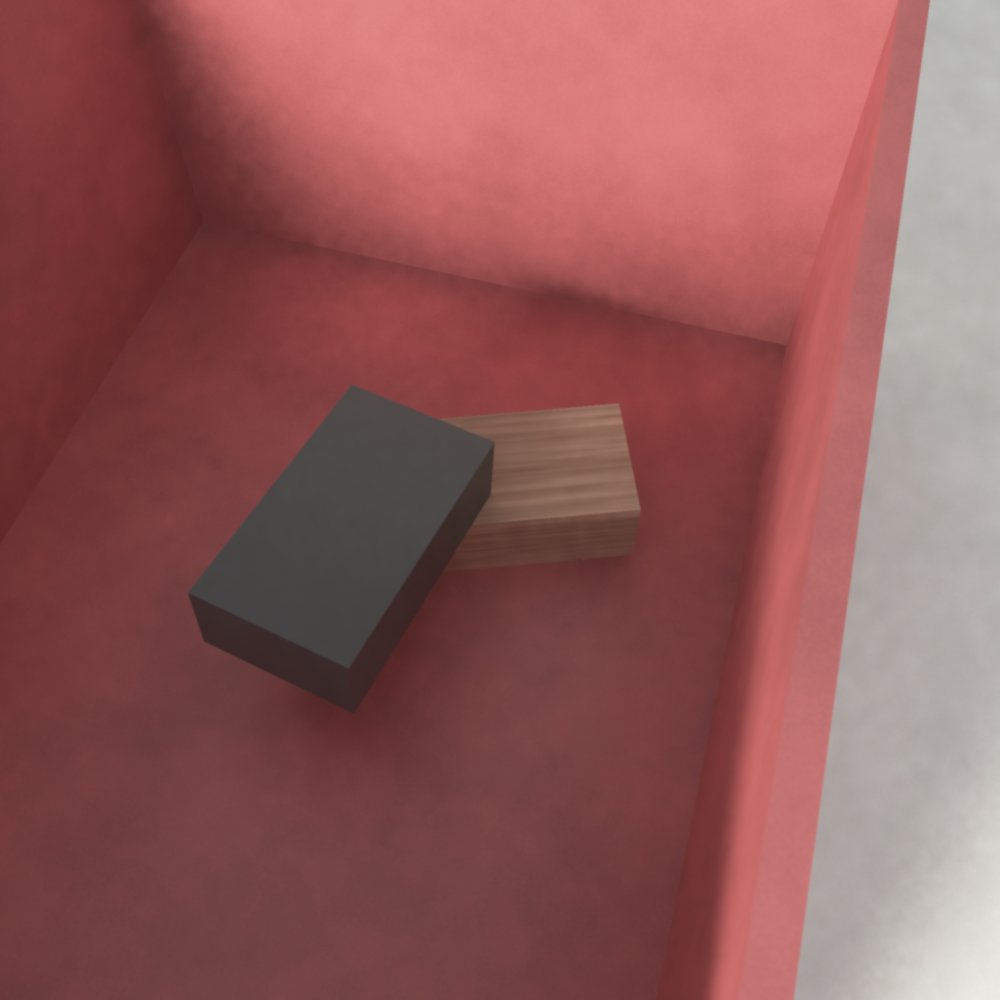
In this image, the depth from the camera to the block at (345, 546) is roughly 34.8 centimetres.
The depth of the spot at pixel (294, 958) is 34.6 centimetres.
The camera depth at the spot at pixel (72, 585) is 41.9 centimetres.
